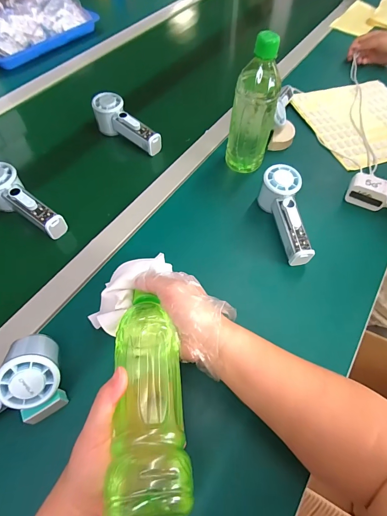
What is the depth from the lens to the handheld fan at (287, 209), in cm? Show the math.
Edges: (275, 164), (293, 266)
Physical size parallel to the image plane ≈ 16.1 cm
Apparent size = √((293 - 275)² + (266 - 164)²) = 104 px
Focal length ≈ 300 px
Distance = focal length × physical size / apparent size = 300 × 16.1 / 104 = 46.4 cm
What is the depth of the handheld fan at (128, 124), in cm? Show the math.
Edges: (93, 97), (154, 156)
Physical size parallel to the image plane ≈ 16.0 cm
Apparent size = √((154 - 93)² + (156 - 97)²) = 85 px
Distance = focal length × physical size / apparent size = 300 × 16.0 / 85 = 56.5 cm
